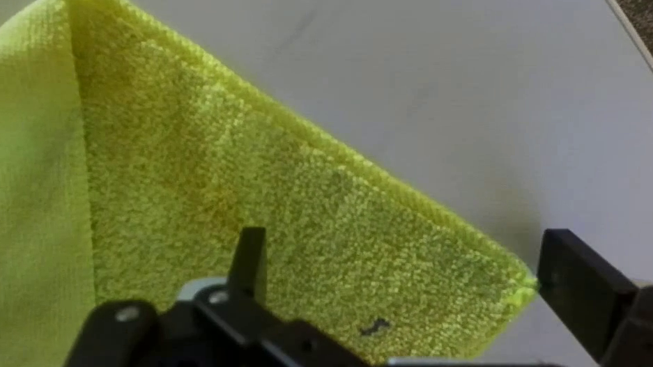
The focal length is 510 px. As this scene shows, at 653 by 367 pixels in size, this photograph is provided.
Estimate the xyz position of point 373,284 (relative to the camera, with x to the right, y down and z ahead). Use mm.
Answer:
(15, 33, 167)

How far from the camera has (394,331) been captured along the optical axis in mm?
170

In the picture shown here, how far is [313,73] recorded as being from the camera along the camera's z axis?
0.16m

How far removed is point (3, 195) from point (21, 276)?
1.15 inches

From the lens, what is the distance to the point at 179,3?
0.16 metres

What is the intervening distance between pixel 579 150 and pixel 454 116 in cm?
3.9

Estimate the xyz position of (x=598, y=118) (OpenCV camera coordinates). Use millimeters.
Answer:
(82, -20, 157)

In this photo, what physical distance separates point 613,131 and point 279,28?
0.11 metres

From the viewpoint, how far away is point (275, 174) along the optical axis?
16.3 cm

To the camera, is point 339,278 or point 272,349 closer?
point 272,349

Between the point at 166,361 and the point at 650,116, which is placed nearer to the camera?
the point at 166,361

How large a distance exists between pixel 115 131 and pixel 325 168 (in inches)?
2.74

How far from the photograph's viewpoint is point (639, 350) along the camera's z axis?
0.09 m

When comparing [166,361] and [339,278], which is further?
[339,278]

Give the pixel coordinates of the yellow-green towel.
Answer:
[173,200]

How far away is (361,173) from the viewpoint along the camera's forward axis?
16.2 centimetres

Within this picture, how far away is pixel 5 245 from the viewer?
0.547 feet

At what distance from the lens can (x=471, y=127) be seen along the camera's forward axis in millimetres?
160
